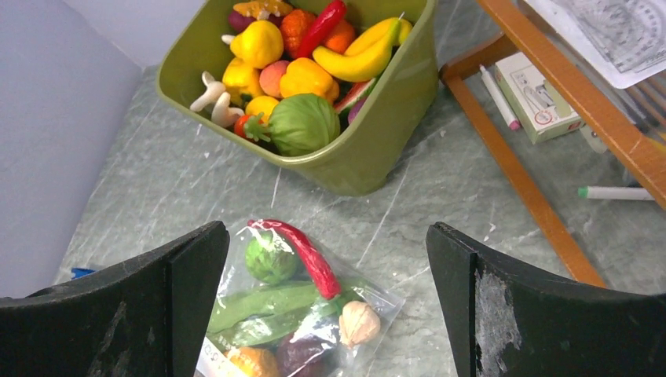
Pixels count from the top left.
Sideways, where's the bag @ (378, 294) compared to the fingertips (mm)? About 50 mm to the right, I think.
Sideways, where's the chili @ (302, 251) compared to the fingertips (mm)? About 39 mm to the left, I think.
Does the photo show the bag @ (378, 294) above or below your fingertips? The bag @ (378, 294) appears below the fingertips in the photo.
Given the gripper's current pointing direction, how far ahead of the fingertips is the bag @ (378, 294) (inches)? I'd say 3.0 in.
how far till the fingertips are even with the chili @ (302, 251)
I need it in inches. Around 5.0 in to go.
